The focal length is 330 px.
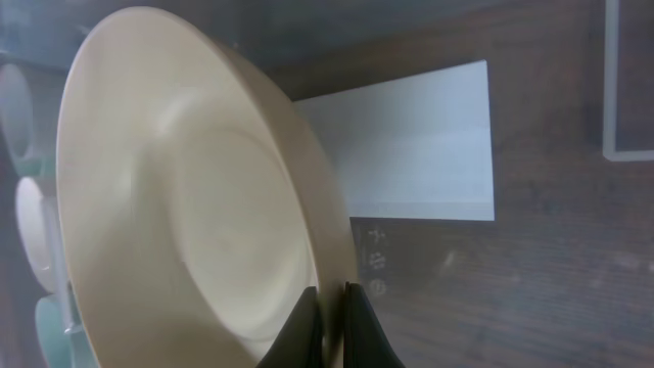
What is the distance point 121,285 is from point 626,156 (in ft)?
0.774

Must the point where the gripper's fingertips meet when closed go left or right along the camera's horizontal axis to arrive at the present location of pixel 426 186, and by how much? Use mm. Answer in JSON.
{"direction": "right", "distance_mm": 54}

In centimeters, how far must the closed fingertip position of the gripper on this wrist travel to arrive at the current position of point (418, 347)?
12.0

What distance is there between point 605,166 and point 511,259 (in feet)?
0.178

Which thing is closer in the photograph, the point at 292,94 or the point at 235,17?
the point at 292,94

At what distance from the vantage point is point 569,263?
0.142 metres

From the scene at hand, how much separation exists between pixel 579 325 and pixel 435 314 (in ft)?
0.205

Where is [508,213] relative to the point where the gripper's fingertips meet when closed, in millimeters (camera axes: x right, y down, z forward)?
(86, -21, 58)

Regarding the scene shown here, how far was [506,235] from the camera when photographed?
0.508ft

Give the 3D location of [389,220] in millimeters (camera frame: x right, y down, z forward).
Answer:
(37, 21, 186)

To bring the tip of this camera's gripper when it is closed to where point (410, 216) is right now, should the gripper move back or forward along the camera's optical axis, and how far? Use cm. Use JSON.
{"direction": "forward", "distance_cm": 8.4}

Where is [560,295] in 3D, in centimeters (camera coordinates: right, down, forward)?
(10.5, 5.0, 14.6)

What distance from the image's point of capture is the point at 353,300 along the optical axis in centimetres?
8.0

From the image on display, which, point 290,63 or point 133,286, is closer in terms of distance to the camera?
point 133,286

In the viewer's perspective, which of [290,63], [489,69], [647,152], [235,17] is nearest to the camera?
[647,152]

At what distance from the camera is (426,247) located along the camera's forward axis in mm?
177

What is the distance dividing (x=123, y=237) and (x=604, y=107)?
0.230 metres

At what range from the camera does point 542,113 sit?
5.58 inches

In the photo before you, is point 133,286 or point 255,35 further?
point 255,35

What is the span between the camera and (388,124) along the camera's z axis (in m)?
0.180

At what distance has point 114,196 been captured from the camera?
0.570 feet

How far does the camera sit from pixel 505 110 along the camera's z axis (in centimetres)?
14.9

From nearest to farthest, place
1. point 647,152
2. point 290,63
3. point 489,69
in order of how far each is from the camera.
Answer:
point 647,152 < point 489,69 < point 290,63

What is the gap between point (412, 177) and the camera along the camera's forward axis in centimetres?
17.6

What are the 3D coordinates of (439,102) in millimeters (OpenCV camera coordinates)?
(57, -40, 164)

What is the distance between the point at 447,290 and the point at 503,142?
80 mm

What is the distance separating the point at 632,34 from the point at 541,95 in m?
0.034
